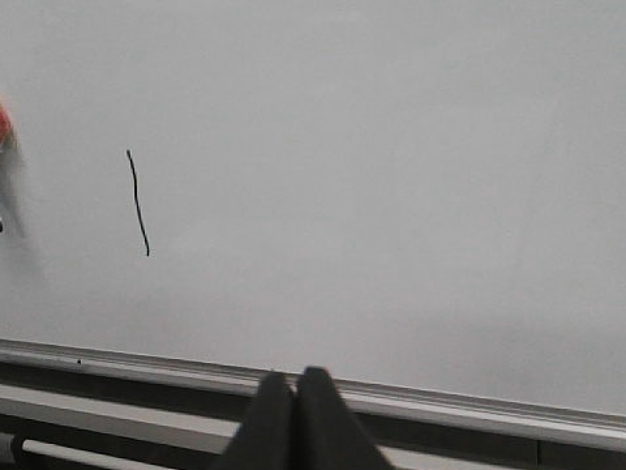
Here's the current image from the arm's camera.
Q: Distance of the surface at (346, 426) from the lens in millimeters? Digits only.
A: 90
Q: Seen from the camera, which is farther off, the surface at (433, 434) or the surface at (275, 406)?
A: surface at (433, 434)
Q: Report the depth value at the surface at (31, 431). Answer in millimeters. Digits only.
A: 534
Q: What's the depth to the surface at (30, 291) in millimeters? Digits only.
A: 444
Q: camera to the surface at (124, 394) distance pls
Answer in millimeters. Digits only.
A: 467
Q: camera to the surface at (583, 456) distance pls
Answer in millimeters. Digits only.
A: 343
